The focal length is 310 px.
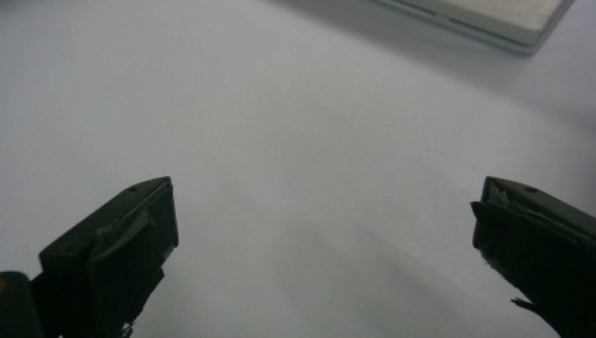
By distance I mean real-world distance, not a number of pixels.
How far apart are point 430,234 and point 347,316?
0.166ft

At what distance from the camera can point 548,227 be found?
6.7cm

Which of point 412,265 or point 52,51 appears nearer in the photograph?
point 412,265

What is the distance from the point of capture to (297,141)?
16.5cm

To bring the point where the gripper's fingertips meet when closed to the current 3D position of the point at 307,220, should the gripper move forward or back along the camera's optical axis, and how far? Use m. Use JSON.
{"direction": "forward", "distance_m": 0.029}

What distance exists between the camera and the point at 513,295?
119 millimetres

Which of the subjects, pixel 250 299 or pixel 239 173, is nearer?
pixel 250 299

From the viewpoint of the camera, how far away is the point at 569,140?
0.153 meters

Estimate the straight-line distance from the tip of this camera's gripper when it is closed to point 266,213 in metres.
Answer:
0.043

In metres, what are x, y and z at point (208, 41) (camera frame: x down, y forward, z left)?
(-0.090, 0.217, 0.063)

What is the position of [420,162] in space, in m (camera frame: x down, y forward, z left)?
(-0.003, 0.153, -0.062)

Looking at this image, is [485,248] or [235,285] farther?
[235,285]

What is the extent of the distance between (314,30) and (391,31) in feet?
0.174

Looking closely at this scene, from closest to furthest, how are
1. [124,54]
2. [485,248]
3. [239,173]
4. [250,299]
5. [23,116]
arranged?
[485,248], [250,299], [239,173], [23,116], [124,54]

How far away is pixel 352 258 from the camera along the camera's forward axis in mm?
131

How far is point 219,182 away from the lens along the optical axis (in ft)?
0.509

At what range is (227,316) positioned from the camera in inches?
4.83

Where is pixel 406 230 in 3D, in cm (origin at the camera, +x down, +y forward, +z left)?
(2.7, 13.6, -4.9)

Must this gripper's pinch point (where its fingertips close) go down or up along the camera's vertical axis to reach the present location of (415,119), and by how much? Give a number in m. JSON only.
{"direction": "up", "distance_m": 0.034}

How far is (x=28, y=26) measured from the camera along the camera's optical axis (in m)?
0.240

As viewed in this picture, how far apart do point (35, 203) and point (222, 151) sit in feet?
0.321

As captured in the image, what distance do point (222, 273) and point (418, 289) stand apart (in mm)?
82

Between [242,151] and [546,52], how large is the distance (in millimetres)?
193

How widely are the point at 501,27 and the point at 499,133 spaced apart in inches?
2.94

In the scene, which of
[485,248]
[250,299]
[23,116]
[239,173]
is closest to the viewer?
[485,248]

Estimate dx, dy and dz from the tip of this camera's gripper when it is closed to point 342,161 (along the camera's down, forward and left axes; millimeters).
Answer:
(-10, 45, -14)

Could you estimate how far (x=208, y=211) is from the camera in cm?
14.7
